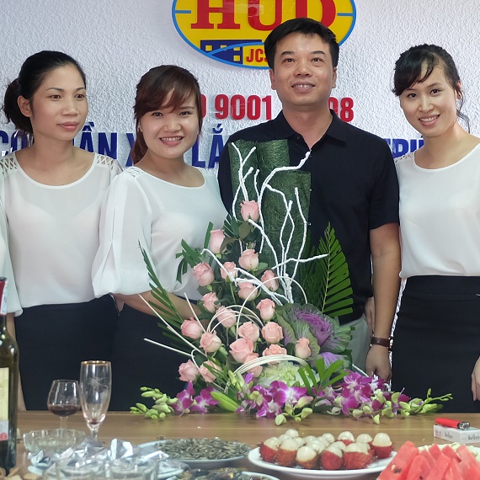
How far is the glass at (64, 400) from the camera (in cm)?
235.7
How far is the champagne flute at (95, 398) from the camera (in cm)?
217.2
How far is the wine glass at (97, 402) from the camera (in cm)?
217.2
